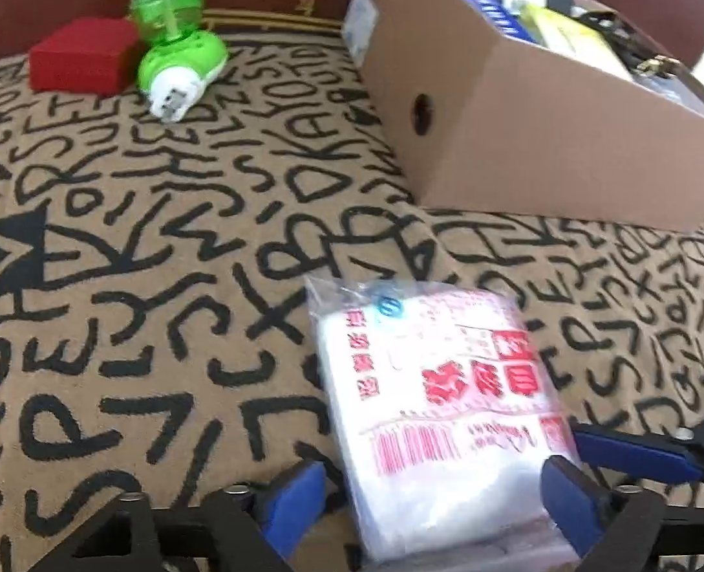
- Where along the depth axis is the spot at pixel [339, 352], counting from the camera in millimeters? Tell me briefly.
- Close to 174 mm.
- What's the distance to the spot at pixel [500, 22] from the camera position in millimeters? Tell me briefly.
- Maybe 261 mm.
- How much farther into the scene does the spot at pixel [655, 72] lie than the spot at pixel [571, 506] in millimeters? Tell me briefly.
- It's 240 mm deeper.
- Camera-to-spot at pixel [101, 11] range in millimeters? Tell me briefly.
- It's about 350 mm away.
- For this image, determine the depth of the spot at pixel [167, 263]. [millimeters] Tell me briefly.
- Maybe 206 mm.
